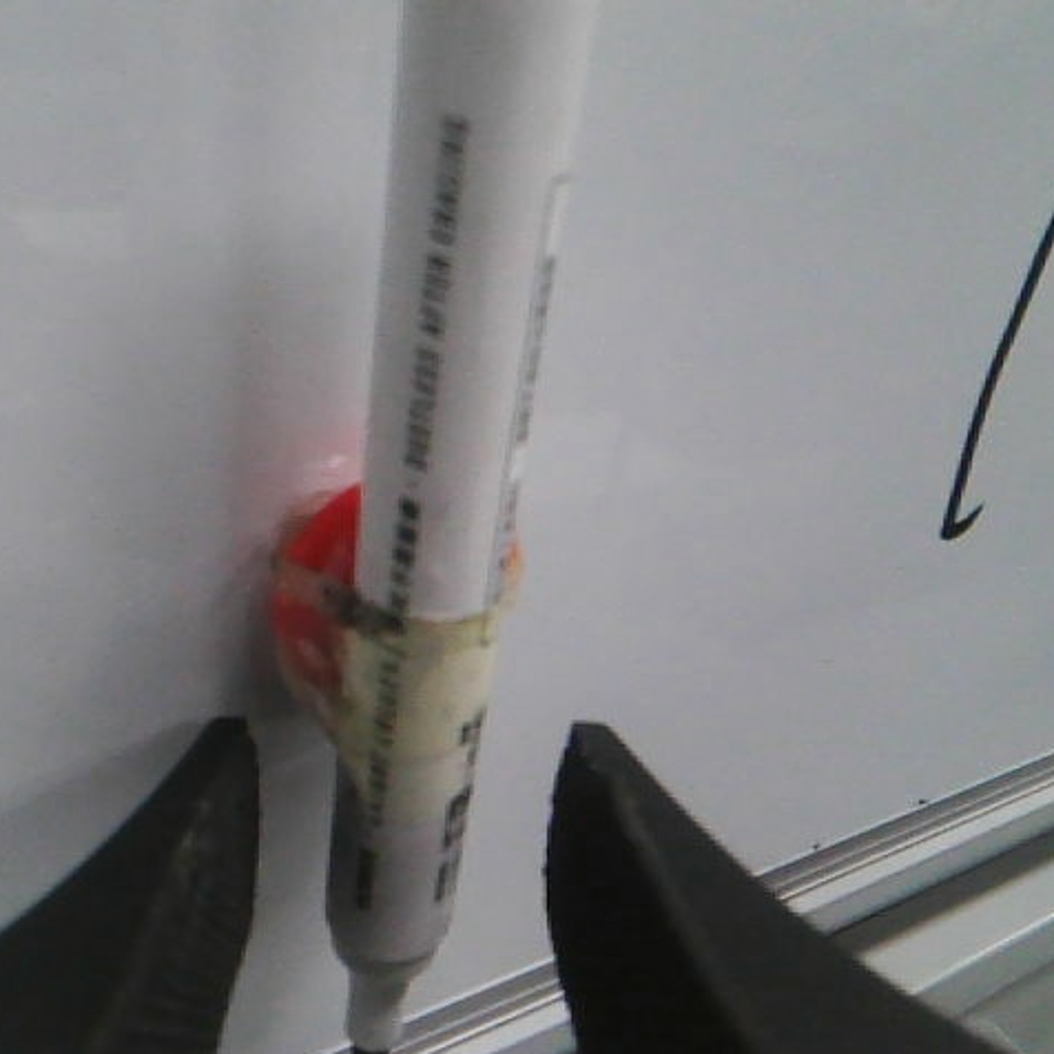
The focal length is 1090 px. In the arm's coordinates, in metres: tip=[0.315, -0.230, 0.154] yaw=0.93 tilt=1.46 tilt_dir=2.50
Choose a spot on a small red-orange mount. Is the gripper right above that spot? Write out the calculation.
Small red-orange mount: at (311, 581)
Where the gripper would land: (386, 991)
Gap right in the picture ≈ -0.012 m
Gap up in the picture ≈ 0.002 m
Picture right, in the arm's axes = (cos(yaw), sin(yaw)) = (cos(0.93), sin(0.93)) = (0.598, 0.802)
Picture up, in the arm's axes = (-sin(yaw), cos(yaw)) = (-0.802, 0.598)
Move = gap right × picture right + gap up × picture up = -0.012 × (0.598, 0.802) + 0.002 × (-0.802, 0.598) = (-0.009, -0.008) m
Target = tip + move = (0.315, -0.230) + (-0.009, -0.008) = (0.306, -0.238) m
Length of the move = √((-0.009)² + (-0.008)²) = 0.012 m
Lined up (within 0.02 m)? 0.012 < 0.02, so yes
